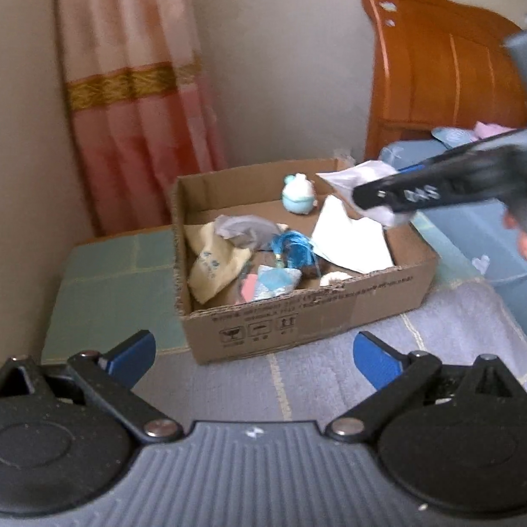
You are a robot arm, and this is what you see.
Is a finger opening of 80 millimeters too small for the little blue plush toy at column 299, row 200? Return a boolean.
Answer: false
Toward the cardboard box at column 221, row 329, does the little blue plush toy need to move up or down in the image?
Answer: down
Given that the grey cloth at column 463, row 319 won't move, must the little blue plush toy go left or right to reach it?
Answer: right
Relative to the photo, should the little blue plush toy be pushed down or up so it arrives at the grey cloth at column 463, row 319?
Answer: down
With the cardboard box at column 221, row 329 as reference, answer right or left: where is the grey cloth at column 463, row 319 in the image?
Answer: right
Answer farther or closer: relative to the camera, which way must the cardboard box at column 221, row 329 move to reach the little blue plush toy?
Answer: farther
